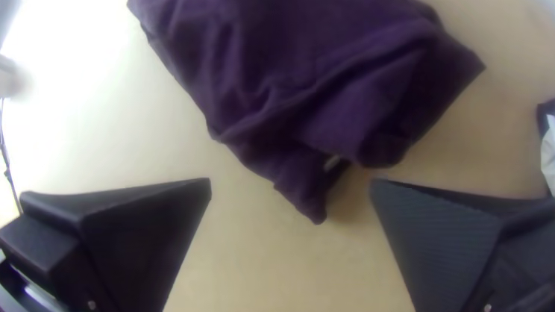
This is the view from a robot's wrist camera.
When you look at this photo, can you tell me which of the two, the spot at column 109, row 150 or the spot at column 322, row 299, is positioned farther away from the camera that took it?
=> the spot at column 109, row 150
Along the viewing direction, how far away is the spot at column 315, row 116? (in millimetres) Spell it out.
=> one hundred sixteen millimetres
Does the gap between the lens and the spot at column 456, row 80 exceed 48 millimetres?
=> yes
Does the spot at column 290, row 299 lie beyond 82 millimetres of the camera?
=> yes
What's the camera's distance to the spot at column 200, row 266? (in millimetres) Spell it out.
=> one hundred ninety-nine millimetres
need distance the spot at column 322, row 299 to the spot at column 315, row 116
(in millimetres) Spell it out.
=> one hundred fifty-one millimetres
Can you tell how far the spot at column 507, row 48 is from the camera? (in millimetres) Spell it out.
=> one hundred sixty-two millimetres
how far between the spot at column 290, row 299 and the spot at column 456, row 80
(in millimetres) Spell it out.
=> one hundred ninety-five millimetres
